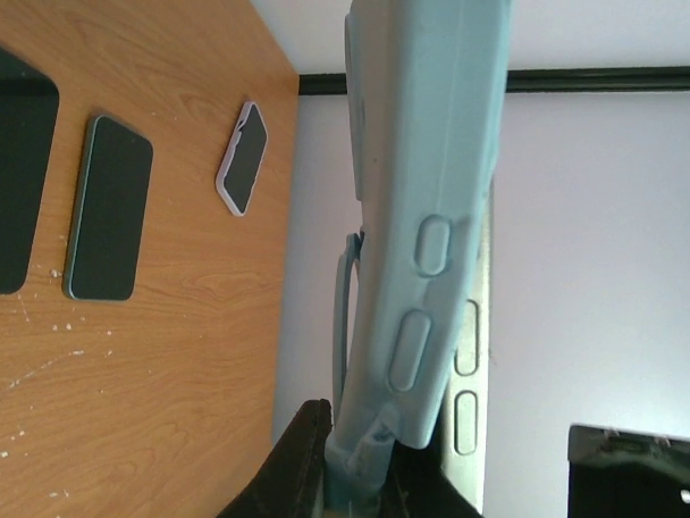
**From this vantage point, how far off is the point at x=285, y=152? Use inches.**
30.3

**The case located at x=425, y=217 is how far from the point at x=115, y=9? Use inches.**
16.7

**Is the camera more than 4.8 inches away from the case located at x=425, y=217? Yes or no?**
no

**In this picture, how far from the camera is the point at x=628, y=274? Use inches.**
29.0

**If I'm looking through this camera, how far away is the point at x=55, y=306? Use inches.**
12.7

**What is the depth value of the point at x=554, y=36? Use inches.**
26.1

